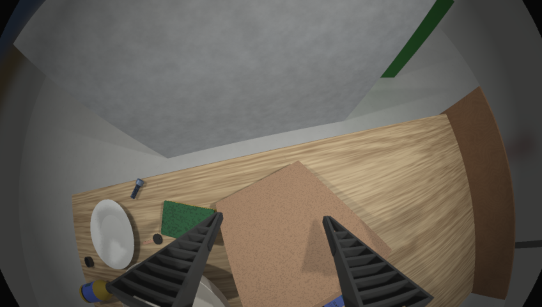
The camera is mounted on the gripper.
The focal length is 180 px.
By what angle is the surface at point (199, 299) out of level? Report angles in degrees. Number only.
0
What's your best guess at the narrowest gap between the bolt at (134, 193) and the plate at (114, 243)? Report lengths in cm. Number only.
3.7
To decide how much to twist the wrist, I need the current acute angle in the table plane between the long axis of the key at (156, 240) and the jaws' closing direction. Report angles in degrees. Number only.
33
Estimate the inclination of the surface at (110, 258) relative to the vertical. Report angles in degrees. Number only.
73
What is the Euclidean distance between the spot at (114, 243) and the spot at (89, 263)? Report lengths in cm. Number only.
15.7
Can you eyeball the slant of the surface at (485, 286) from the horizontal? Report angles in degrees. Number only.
90
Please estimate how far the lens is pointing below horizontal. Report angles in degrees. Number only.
74
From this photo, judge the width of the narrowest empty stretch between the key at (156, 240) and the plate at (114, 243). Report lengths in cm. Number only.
2.1
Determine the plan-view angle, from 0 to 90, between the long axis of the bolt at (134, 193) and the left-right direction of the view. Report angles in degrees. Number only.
62
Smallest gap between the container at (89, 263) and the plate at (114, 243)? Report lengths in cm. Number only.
5.7
